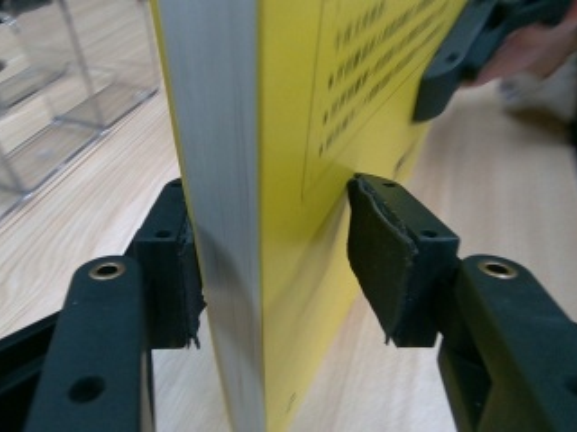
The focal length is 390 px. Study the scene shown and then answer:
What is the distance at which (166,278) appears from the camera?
76mm

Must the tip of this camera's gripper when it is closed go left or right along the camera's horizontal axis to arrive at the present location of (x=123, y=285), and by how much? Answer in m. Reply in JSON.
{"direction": "left", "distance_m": 0.029}

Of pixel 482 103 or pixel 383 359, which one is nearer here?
pixel 383 359

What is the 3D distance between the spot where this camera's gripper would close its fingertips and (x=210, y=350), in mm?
91

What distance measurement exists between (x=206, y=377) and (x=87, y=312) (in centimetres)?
11.7

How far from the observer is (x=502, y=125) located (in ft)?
1.057

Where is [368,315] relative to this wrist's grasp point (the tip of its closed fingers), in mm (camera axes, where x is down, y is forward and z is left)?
(46, 79, -38)

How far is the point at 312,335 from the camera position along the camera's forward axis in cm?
14.0

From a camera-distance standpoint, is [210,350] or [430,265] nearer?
[430,265]

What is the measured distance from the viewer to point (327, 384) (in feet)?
0.544

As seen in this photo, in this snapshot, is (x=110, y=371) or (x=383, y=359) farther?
(x=383, y=359)

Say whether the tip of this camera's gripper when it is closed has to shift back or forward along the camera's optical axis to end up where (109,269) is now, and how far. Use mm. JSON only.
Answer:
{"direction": "back", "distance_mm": 40}

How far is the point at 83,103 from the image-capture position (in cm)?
31.4

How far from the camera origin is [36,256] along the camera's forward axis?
7.93 inches

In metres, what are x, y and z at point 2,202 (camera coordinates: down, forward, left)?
(-0.008, 0.226, 0.177)

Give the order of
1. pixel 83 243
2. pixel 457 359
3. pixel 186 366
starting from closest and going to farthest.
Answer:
pixel 457 359, pixel 186 366, pixel 83 243

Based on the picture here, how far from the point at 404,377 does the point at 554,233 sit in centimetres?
13.6

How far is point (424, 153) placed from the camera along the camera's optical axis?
0.288 metres

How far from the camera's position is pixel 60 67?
357 mm

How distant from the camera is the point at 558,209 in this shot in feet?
0.829

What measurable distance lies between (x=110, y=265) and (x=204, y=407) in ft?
0.353

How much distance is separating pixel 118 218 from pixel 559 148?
314 millimetres

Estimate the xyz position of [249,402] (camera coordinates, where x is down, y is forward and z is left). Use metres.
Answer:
(0.051, 0.106, 0.011)

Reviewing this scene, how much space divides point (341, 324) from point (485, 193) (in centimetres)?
14.1

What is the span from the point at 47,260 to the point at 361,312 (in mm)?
166

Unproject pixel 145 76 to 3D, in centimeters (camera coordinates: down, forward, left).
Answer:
(-13.1, 35.7, 13.5)

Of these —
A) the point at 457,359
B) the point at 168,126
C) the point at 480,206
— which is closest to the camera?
the point at 457,359
